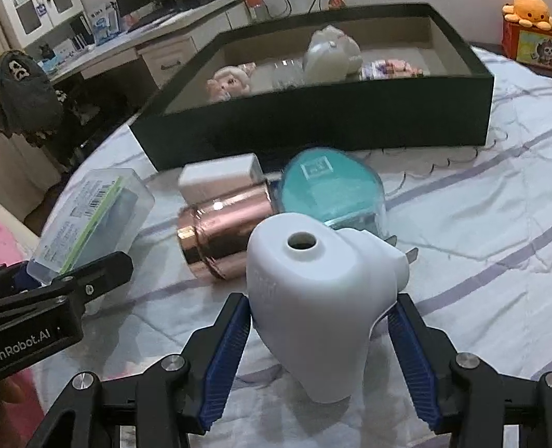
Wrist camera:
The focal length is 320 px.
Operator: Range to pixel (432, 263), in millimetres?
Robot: about 146 millimetres
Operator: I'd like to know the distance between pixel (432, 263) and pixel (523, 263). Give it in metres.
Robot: about 0.051 metres
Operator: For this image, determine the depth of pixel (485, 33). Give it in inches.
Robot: about 37.2 inches
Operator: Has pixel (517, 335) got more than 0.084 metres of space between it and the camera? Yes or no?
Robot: yes
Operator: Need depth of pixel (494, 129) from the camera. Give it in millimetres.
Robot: about 194 millimetres
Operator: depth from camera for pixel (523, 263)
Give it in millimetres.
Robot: about 127 millimetres
